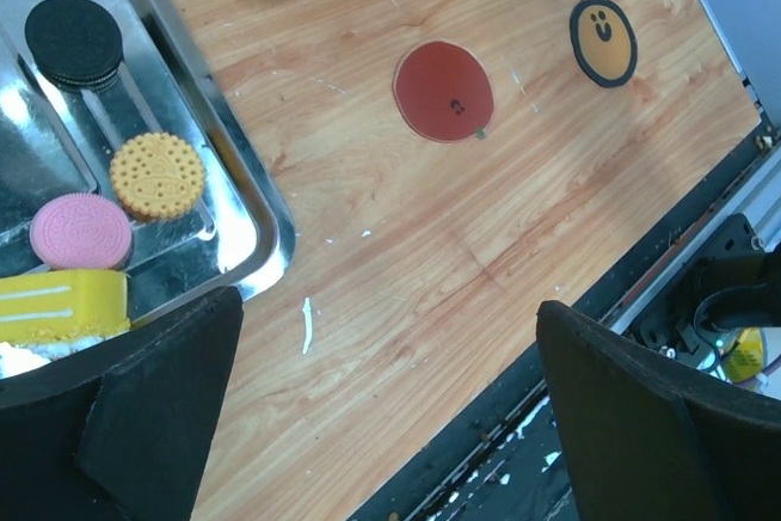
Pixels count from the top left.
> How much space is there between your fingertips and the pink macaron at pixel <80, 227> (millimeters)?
It measures 199 mm.
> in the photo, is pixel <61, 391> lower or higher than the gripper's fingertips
In the photo, pixel <61, 391> appears lower than the gripper's fingertips.
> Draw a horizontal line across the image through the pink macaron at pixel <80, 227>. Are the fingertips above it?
No.
